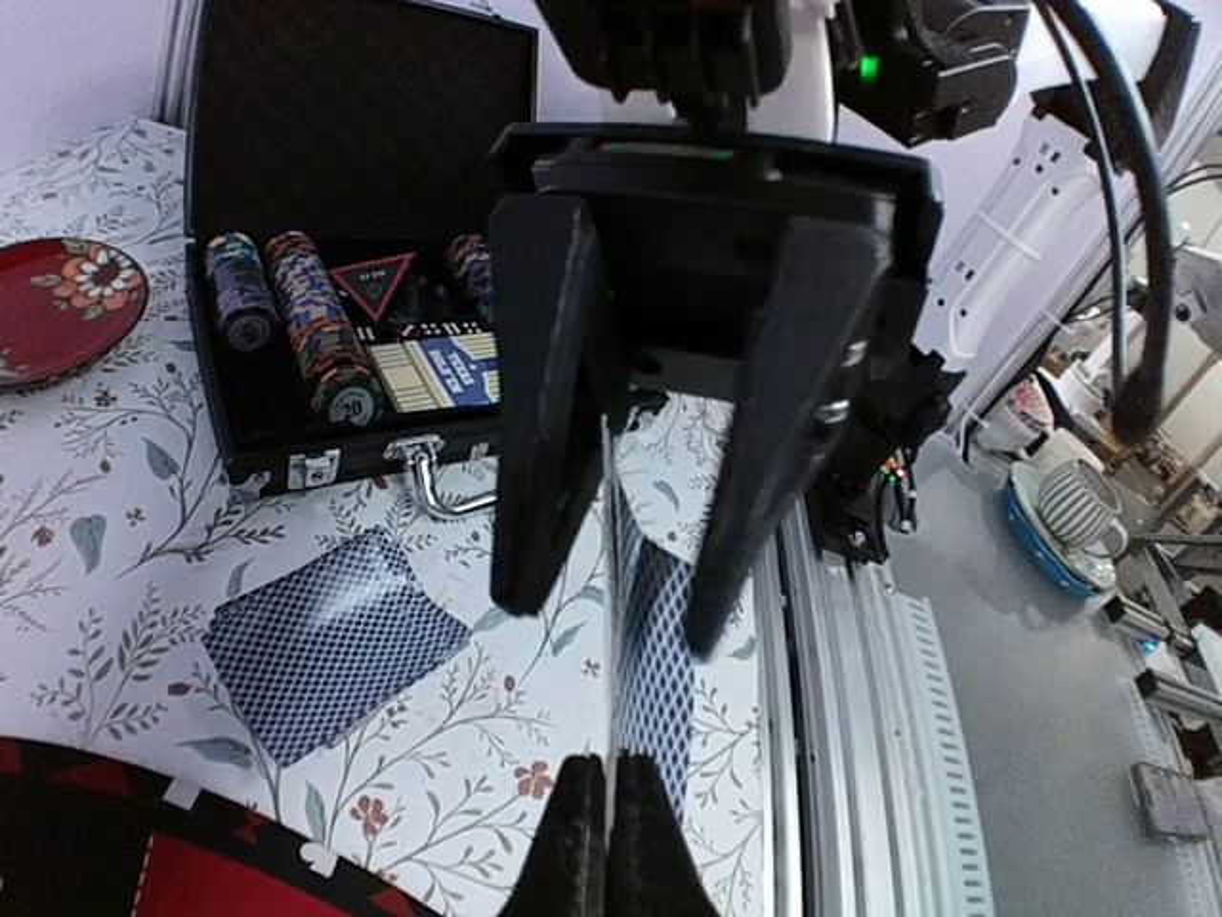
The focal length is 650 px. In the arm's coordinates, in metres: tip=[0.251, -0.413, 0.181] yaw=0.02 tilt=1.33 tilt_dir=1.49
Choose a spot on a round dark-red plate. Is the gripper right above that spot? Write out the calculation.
Round dark-red plate: at (73, 295)
Spot straight below the gripper: (426, 909)
Offset right in the image ≈ -0.308 m
Offset up in the image ≈ 0.264 m
Image right, in the arm's axes = (cos(yaw), sin(yaw)) = (cos(0.02), sin(0.02)) = (1.000, 0.020)
Image up, in the arm's axes = (-sin(yaw), cos(yaw)) = (-0.020, 1.000)
Move = offset right · image right + offset up · image up = -0.308 · (1.000, 0.020) + 0.264 · (-0.020, 1.000) = (-0.313, 0.258) m
Goal = tip + move = (0.251, -0.413) + (-0.313, 0.258) = (-0.062, -0.155) m
Distance to move = √((-0.313)² + 0.258²) = 0.406 m
Lined up (within 0.02 m)? 0.406 ≥ 0.02, so no
